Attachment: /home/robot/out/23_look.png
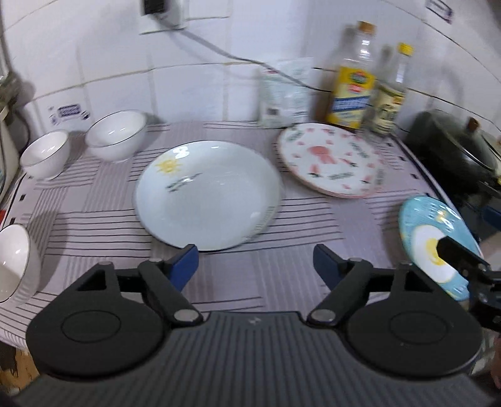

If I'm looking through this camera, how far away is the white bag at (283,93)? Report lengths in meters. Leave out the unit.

0.410

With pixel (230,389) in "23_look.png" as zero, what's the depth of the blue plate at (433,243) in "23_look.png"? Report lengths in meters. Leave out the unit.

0.260

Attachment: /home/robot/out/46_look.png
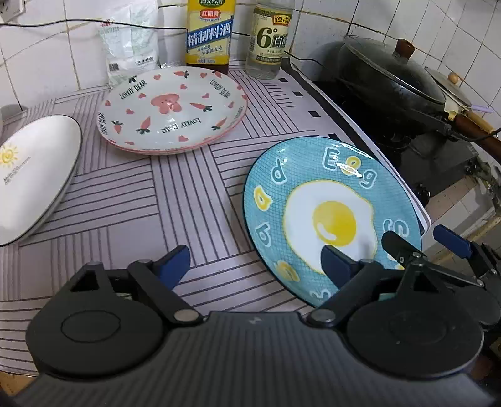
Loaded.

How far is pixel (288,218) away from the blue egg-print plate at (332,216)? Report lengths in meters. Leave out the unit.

0.049

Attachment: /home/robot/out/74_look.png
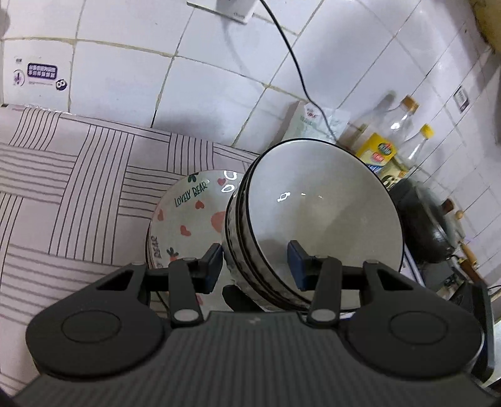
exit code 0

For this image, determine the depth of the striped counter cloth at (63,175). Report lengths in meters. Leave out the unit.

0.214

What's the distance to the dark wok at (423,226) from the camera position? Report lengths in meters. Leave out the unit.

0.501

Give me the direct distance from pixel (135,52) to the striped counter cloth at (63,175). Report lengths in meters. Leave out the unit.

0.183

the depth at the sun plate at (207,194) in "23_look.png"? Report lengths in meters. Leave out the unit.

0.322

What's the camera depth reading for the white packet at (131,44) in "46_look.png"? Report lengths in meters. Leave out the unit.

0.272

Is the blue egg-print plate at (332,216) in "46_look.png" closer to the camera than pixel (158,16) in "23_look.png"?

Yes

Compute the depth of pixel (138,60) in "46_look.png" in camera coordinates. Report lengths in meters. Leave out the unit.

0.296

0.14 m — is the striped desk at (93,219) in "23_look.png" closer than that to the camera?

No

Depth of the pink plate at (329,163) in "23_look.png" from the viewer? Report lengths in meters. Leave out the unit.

0.403

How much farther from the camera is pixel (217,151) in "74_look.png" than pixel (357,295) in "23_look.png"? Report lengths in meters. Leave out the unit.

0.304

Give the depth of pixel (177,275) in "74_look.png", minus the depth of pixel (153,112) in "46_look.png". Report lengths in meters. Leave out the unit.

-0.202

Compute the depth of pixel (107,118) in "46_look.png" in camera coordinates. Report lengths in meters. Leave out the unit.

0.249

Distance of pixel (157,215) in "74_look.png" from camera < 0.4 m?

Yes

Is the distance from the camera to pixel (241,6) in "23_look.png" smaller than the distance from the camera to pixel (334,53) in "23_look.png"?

Yes

